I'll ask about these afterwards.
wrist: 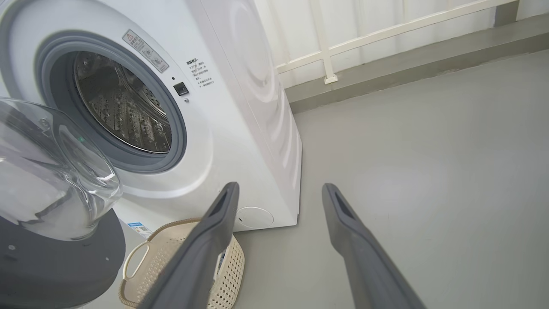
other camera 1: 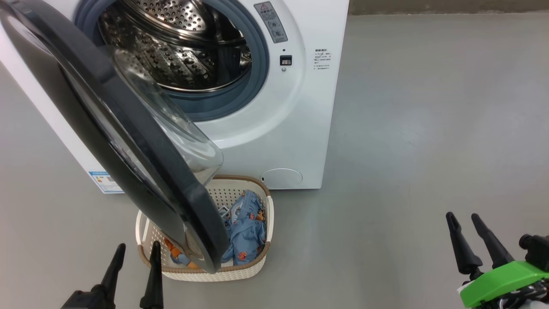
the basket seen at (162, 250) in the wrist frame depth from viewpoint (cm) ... 61.1
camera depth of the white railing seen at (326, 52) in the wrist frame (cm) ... 107.7
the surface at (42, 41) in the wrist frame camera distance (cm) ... 36.1
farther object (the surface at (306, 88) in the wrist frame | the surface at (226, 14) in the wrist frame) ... surface at (306, 88) in the wrist frame
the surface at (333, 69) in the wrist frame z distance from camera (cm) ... 123.4
